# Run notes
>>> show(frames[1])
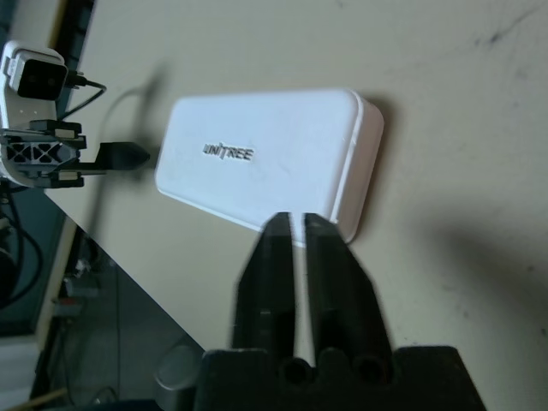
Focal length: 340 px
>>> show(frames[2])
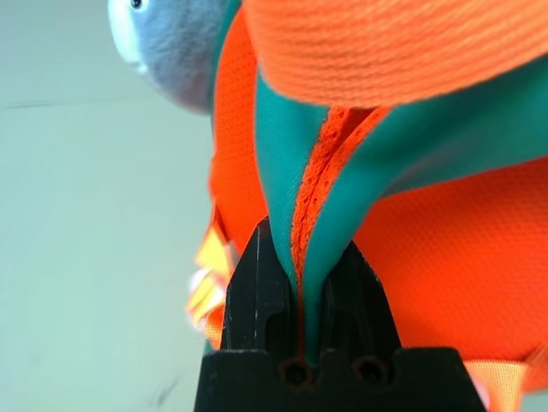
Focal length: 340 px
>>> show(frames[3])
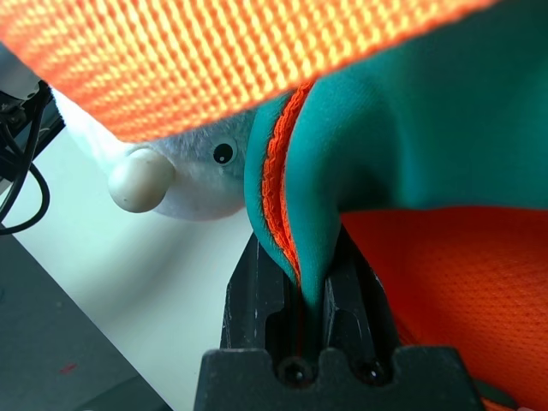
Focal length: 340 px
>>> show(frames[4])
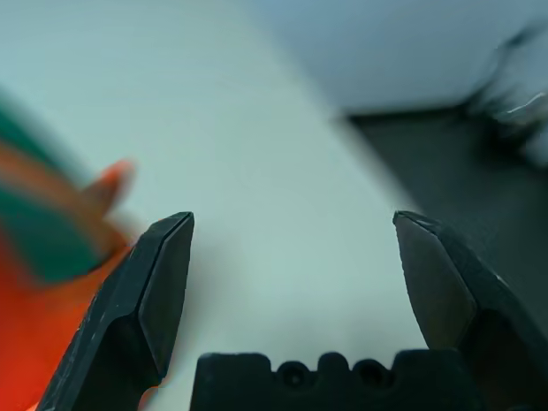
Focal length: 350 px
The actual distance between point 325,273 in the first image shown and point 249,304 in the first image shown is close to 2.2 cm.
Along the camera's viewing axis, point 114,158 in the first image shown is 32.8 cm out.
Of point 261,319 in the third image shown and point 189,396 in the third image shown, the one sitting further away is point 189,396 in the third image shown.
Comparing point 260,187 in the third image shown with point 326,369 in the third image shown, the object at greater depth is point 260,187 in the third image shown.
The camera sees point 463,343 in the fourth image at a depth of 8.2 cm.
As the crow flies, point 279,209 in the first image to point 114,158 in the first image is 22.4 cm.
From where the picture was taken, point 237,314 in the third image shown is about 8.1 cm away.
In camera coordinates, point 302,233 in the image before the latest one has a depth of 8.4 cm.
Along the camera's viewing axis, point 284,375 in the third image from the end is 6.3 cm out.
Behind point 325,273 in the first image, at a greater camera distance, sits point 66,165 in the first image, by 22.5 cm.
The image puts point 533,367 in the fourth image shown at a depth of 6.5 cm.
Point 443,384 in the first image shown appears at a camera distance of 5.8 cm.
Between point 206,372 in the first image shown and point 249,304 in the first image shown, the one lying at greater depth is point 249,304 in the first image shown.
